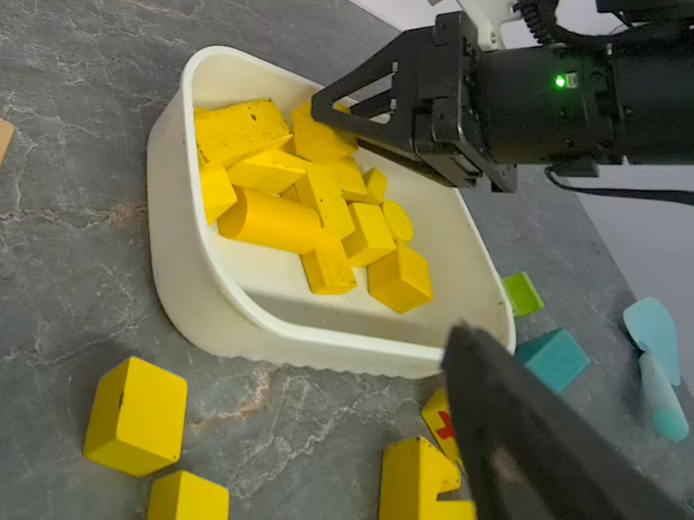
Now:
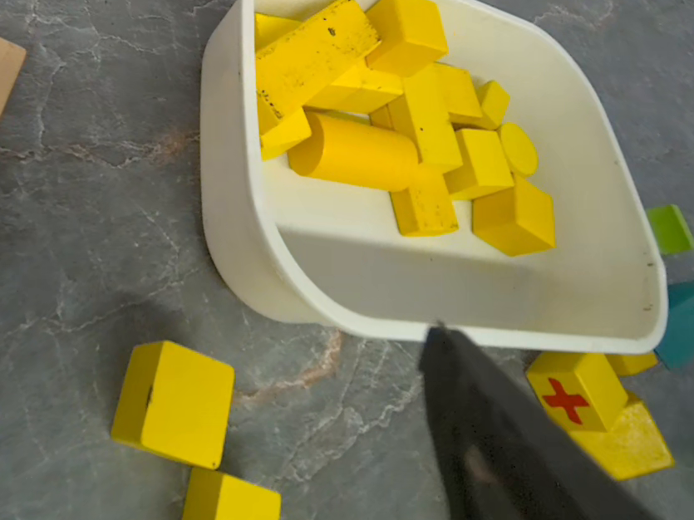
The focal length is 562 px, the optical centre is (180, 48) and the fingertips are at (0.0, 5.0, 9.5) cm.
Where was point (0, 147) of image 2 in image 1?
out of view
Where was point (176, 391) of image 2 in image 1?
[143, 395]
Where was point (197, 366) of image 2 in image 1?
[159, 377]
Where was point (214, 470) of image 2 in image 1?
[174, 467]
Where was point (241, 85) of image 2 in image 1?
[185, 149]
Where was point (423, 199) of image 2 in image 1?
[327, 259]
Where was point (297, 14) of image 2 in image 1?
[224, 106]
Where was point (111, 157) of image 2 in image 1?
[76, 221]
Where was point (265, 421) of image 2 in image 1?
[210, 446]
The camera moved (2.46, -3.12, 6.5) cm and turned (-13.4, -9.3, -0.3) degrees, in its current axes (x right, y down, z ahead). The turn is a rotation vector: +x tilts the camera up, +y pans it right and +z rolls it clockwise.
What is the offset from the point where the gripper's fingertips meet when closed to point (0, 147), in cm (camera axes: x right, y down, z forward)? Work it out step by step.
Match in image 1: out of view, so can't triangulate
Estimated depth ≈ 22.8 cm
Right of the camera ≈ -7.3 cm
Down from the camera ≈ 3.8 cm
From the fingertips = (right, down, depth) - fingertips = (-7.3, 3.8, 22.8) - (0.0, 5.0, 9.5) = (-7.3, -1.2, 13.3) cm
Between the fingers? no
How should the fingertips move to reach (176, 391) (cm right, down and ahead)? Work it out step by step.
Match in image 1: (143, 395)
Lens distortion: small
With the camera's turn undone = (143, 395) rotated by (13.4, 9.3, 0.3) degrees = (233, 234)
Disparity in y = 234 - 391 = -157 px
Pixels from centre = 234 - 48 = 186 px
Depth = (focal length · move down - pixels from centre · move ahead) / disparity = (562 · (-3.12) - 186 · 6.5) / (-157) = (-1753.44 - 1209) / (-157) = -2962.44 / (-157) = 18.9 cm
Right of the camera ≈ -0.2 cm
Down from the camera ≈ 10.8 cm
From the fingertips = (right, down, depth) - fingertips = (-0.2, 10.8, 18.9) - (0.0, 5.0, 9.5) = (-0.2, 5.8, 9.4) cm
Between the fingers? no
